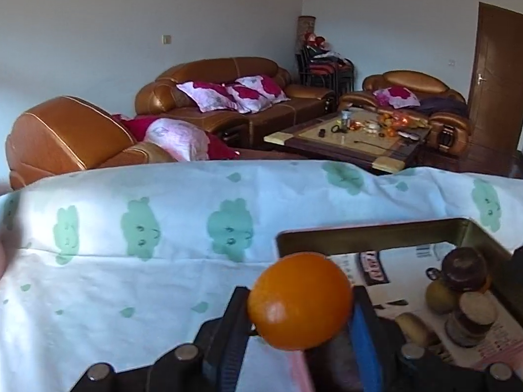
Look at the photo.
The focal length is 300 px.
| more distant: the cloth at x=169, y=238 or the orange at x=301, y=298 | The cloth |
| width of the orange at x=301, y=298 | 4 cm |
| est. distance the cloth at x=169, y=238 to the orange at x=301, y=298 | 22 cm |
